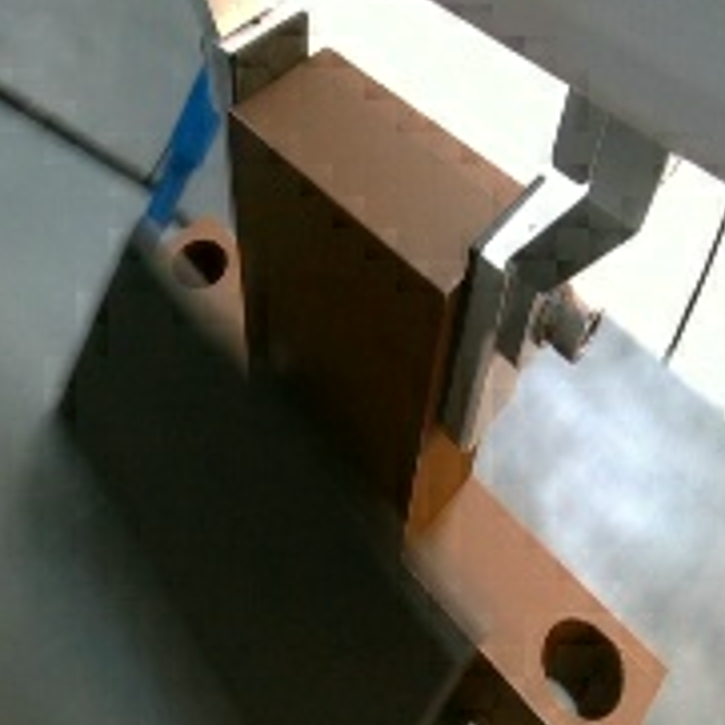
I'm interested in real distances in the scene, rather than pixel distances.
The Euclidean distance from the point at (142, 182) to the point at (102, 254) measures 20.2 cm.
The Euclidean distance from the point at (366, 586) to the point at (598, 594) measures 25.7 cm.
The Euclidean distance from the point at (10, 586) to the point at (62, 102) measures 37.7 cm.
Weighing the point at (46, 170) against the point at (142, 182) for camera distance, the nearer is the point at (46, 170).
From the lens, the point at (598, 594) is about 34.0 cm away.
